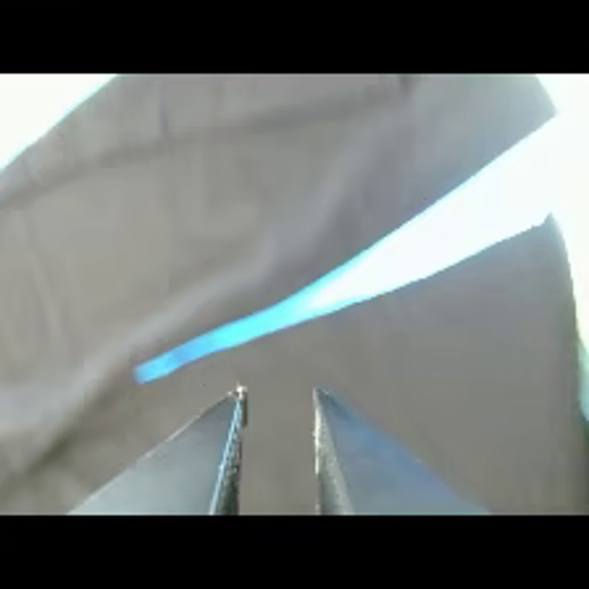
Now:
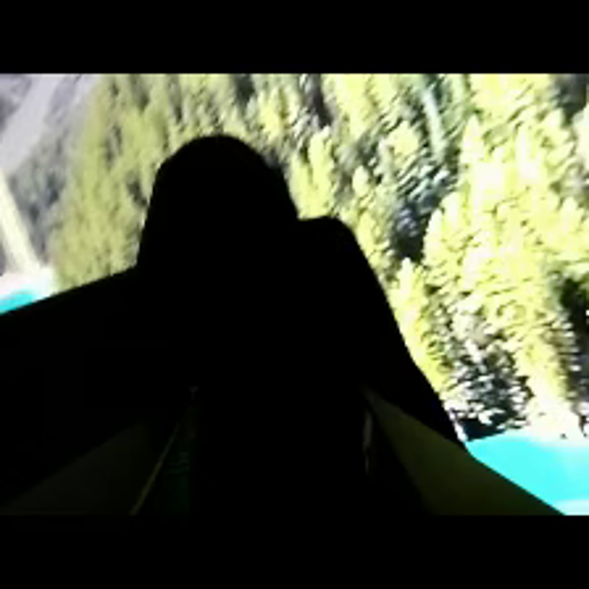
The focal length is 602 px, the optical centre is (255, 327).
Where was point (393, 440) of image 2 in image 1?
on the gripper
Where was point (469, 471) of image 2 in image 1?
on the gripper
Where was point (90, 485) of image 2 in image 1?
on the gripper
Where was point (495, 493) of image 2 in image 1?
on the gripper
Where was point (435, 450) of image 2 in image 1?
on the gripper
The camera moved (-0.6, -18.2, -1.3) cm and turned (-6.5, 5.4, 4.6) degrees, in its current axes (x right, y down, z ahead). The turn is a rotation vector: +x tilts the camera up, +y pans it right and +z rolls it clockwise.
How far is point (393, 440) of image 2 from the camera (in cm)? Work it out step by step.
Same point in image 1: it moves with the camera, so can't triangulate
Depth ≈ 13.2 cm
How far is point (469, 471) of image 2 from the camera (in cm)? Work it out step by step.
Same point in image 1: it moves with the camera, so can't triangulate
Depth ≈ 11.5 cm
